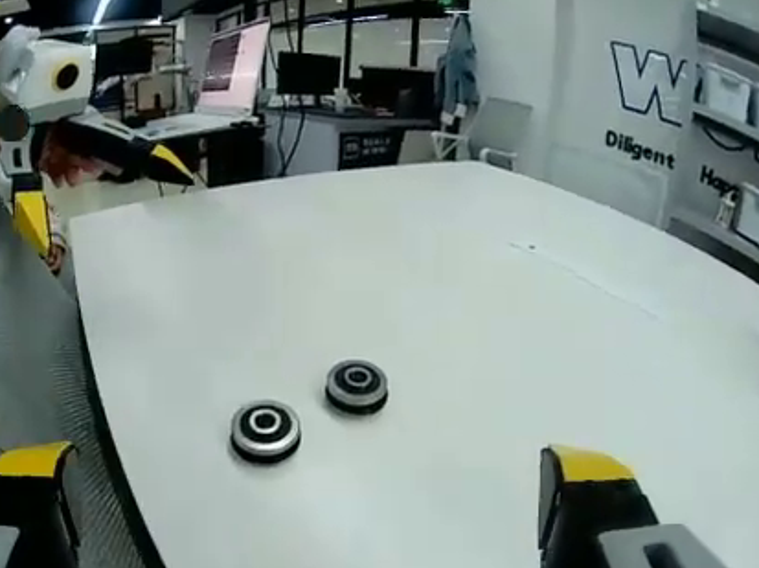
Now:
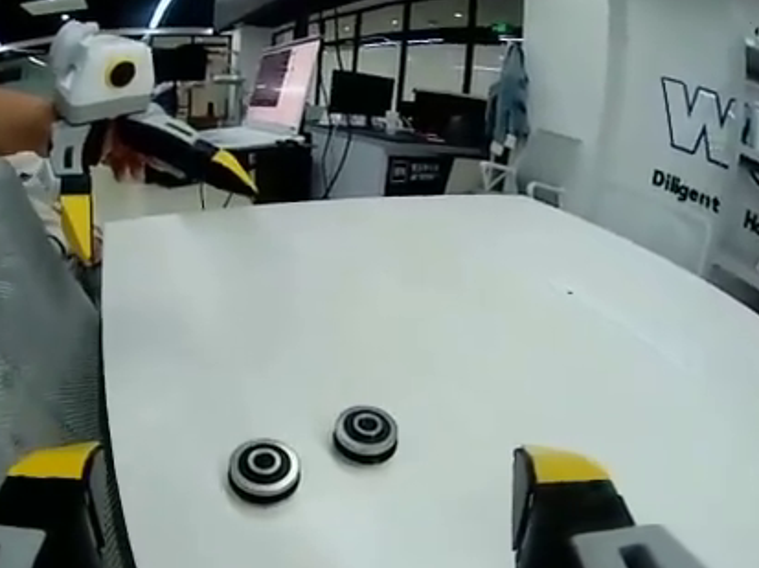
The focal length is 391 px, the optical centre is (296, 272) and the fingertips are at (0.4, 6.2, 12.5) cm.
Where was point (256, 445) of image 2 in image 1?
[255, 407]
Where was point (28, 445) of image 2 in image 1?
[4, 444]
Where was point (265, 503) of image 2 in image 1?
[269, 462]
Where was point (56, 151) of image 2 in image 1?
[4, 153]
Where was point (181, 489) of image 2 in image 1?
[185, 457]
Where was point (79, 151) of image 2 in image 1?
[27, 151]
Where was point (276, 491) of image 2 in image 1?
[279, 450]
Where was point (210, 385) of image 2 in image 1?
[199, 355]
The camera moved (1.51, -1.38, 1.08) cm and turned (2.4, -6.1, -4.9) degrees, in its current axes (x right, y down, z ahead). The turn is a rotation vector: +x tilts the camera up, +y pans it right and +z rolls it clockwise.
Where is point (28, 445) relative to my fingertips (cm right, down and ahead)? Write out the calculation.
Same point in image 1: (4, 444)
Lens distortion: too large to triangulate
Depth ≈ 18.0 cm
Right of the camera ≈ -16.3 cm
Down from the camera ≈ 10.5 cm
Offset = (right, down, depth) - fingertips = (-16.3, 10.5, 18.0) - (0.4, 6.2, 12.5) = (-16.7, 4.3, 5.5) cm
Would closing now pinch that exact spot? no
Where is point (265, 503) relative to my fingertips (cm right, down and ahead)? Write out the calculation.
Same point in image 1: (269, 462)
Lens distortion: noticeable, but triangulation still works here
With the camera's turn undone = (269, 462) rotated by (-2.4, 6.1, 4.9) degrees = (293, 481)
Shift in x = 293 - 265 = 28 px
Pixels from centre = 293 - 296 = -3 px
Depth = (focal length · move right - pixels from centre · move ahead) / shift = (391 · 1.51 - (-3) · 1.08) / 28 = (590.41 - (-3.24)) / 28 = 593.65 / 28 = 21.2 cm
Right of the camera ≈ -1.9 cm
Down from the camera ≈ 14.3 cm
Offset = (right, down, depth) - fingertips = (-1.9, 14.3, 21.2) - (0.4, 6.2, 12.5) = (-2.3, 8.1, 8.7) cm
Would closing now pinch that exact spot? no
